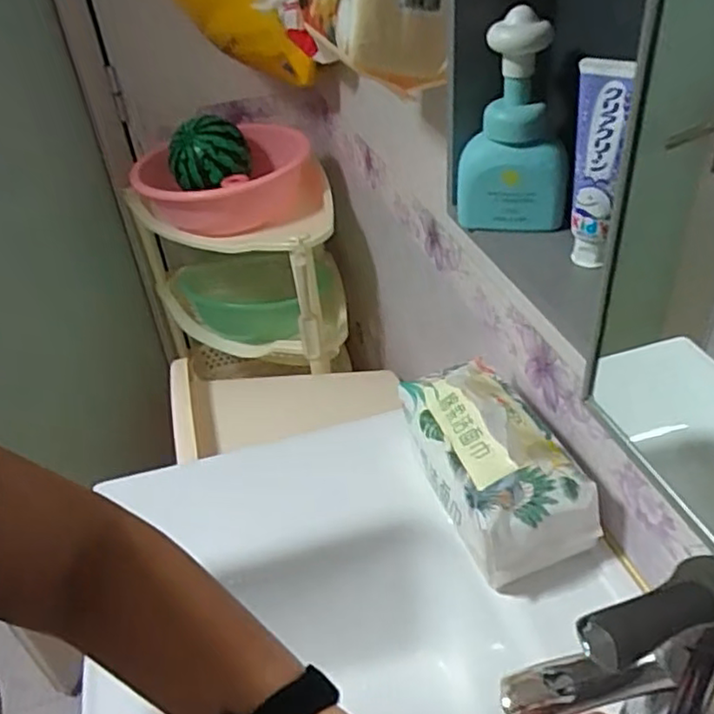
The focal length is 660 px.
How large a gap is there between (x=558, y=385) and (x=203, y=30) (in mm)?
908

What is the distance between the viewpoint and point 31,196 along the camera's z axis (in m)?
1.611

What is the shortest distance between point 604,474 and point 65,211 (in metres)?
1.417

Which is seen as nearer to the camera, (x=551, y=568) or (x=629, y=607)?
(x=629, y=607)

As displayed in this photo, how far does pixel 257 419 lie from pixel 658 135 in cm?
78.0

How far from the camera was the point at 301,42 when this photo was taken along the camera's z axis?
0.971 metres

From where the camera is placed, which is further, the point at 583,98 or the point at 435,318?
the point at 435,318

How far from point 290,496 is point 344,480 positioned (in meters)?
0.059

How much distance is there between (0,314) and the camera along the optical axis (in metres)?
1.708

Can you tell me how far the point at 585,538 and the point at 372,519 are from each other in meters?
0.205

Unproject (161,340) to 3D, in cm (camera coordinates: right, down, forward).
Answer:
(-46.2, -3.8, 156.1)

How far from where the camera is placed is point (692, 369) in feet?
2.541

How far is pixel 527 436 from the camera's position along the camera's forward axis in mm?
583

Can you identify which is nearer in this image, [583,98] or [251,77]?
[583,98]

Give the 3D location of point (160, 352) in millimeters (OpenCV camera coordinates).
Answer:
(-469, -11, 1581)

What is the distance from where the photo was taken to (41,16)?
1.278 m

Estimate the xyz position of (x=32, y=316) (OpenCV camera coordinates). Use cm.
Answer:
(-82.2, -10.2, 167.9)

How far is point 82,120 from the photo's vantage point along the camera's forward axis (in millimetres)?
1393

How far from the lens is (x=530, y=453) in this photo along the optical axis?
574mm

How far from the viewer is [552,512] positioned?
54.7cm

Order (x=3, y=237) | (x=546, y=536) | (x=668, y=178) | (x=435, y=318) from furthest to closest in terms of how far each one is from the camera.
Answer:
1. (x=3, y=237)
2. (x=668, y=178)
3. (x=435, y=318)
4. (x=546, y=536)

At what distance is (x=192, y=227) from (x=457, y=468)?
771mm

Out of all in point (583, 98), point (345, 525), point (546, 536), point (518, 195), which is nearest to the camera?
point (583, 98)
